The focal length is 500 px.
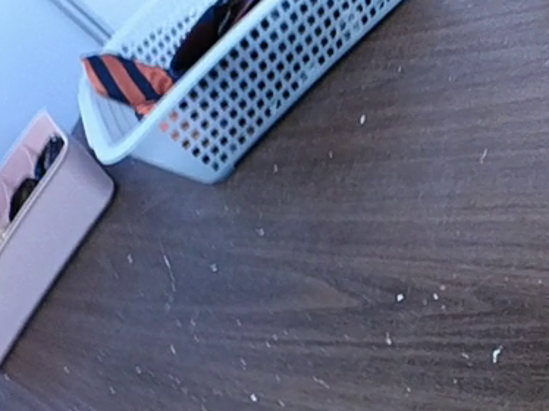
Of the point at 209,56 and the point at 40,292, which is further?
the point at 40,292

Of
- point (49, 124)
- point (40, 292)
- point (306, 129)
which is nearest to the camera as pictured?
point (306, 129)

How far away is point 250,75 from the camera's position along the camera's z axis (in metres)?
0.377

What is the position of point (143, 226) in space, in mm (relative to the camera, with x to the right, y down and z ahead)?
(-129, 21, 480)

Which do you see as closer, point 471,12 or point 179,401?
point 179,401

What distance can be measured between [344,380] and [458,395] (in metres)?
0.068

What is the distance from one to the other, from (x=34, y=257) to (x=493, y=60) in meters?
0.494

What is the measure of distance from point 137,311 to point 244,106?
196 millimetres

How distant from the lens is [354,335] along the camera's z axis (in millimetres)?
275

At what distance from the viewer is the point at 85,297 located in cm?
48.1

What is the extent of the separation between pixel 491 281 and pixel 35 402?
442 millimetres

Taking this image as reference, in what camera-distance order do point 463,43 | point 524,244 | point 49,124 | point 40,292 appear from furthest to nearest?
point 49,124 > point 40,292 > point 463,43 > point 524,244

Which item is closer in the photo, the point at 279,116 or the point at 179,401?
the point at 179,401

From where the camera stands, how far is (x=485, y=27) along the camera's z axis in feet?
1.112

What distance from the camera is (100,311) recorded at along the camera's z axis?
448 millimetres

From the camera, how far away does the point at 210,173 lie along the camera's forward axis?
16.36 inches

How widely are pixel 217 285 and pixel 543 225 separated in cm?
23.1

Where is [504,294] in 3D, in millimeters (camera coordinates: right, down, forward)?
(116, 45, 232)

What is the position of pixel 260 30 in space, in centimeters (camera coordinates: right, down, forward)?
(-1.1, -12.7, 34.6)

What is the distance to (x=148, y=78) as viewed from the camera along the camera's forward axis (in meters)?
0.537

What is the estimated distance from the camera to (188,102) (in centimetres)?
35.3

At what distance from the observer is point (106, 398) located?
0.380m

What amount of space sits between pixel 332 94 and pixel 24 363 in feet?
1.434
